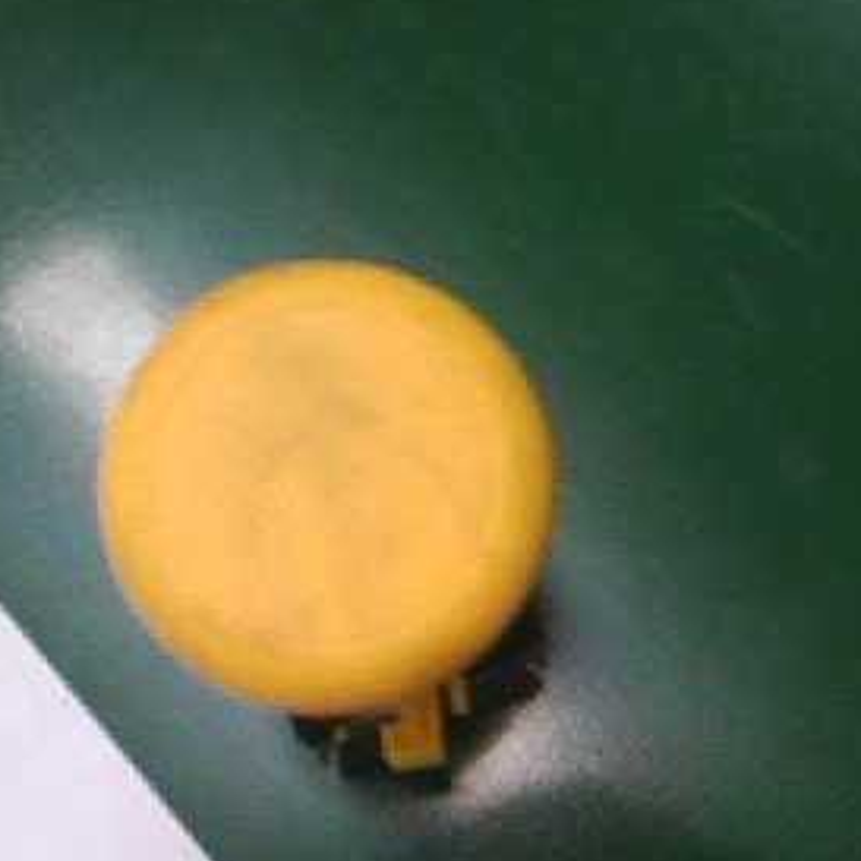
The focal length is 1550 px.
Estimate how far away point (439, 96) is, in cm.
21.2
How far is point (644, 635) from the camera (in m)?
0.200
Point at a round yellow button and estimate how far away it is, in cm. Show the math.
Location: (326, 484)
Edge pixels: (169, 648), (488, 329)
Span in pixels = sqrt((488 - 169)**2 + (648 - 329)**2) = 451 px
Actual span ~ 2.7 cm
Distance from the camera = focal length * actual span / span in pixels = 1550 * 2.7 / 451 = 9.3 cm
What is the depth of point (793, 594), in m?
0.200
